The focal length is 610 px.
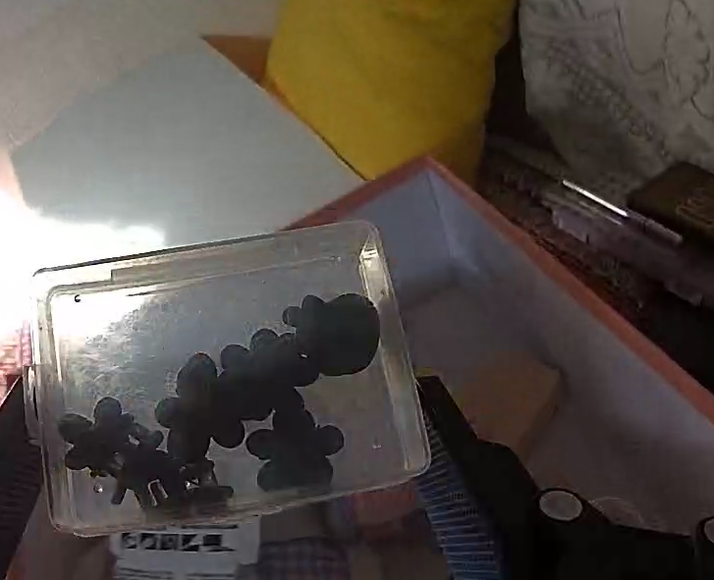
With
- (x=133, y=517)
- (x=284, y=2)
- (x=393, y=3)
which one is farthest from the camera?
(x=284, y=2)

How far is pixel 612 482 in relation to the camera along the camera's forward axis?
0.317 metres

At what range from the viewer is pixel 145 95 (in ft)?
2.270

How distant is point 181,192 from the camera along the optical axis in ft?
1.926

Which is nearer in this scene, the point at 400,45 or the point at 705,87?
the point at 705,87

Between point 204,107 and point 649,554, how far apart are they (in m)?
0.667

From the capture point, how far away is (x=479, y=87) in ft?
1.760

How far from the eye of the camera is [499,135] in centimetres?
66.3

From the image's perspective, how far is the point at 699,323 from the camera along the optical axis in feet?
1.288

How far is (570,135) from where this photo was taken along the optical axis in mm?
574

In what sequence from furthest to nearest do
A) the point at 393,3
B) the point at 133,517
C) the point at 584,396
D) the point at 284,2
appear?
the point at 284,2 → the point at 393,3 → the point at 584,396 → the point at 133,517

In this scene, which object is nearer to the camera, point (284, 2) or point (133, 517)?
point (133, 517)

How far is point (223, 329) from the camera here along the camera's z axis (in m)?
0.106

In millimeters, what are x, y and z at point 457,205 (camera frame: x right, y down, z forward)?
(67, -54, 396)

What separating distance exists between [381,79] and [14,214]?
0.536 metres

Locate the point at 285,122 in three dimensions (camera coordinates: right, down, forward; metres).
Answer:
(-0.074, -0.178, 0.623)

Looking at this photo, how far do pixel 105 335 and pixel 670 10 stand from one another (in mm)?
454

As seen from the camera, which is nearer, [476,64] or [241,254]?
[241,254]

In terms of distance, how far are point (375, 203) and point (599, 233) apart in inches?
7.81

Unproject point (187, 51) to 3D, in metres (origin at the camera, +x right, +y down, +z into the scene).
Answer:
(-0.218, -0.317, 0.732)

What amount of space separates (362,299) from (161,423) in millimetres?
41

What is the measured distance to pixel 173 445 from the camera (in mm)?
97
